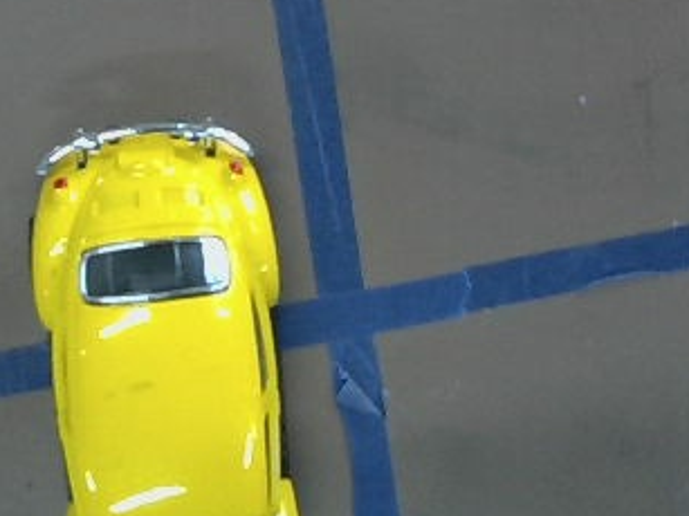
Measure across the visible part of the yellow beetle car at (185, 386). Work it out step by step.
Actual size ~ 4.1 cm
Opposite edges: (57, 401), (278, 376)
Size in pixels = sqrt((278 - 57)**2 + (401 - 376)**2) = 222 px
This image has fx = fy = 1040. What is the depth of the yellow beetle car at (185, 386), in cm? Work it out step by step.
Distance from the camera = focal length * actual size / size in pixels = 1040 * 4.1 / 222 = 19.2 cm
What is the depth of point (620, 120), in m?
0.219
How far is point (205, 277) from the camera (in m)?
0.185
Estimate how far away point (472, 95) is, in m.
0.215
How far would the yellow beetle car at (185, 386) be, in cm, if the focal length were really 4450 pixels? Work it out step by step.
Distance from the camera = focal length * actual size / size in pixels = 4450 * 4.1 / 222 = 82.2 cm
